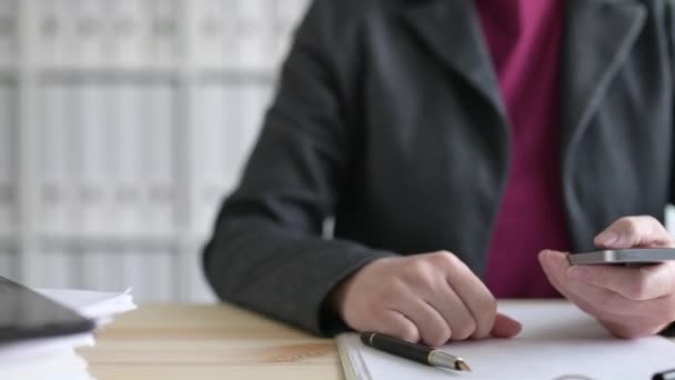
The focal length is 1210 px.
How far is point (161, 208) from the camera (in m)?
2.641
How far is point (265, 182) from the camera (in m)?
1.268
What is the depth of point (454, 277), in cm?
96.2
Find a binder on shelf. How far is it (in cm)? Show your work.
Pixel: (93, 158)
Edge pixels: (91, 82), (96, 235)
Span in the image = √((96 − 91)² + (235 − 82)²) = 153 px
Real span ≈ 33.0 cm
Depth = focal length × real span ÷ span in the image = 1210 × 33.0 ÷ 153 = 261.0 cm
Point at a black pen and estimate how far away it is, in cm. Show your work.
Pixel: (414, 351)
Edge pixels: (361, 336), (470, 368)
Span in the image = √((470 − 361)² + (368 − 336)²) = 114 px
Real span ≈ 8.4 cm
Depth = focal length × real span ÷ span in the image = 1210 × 8.4 ÷ 114 = 89.2 cm
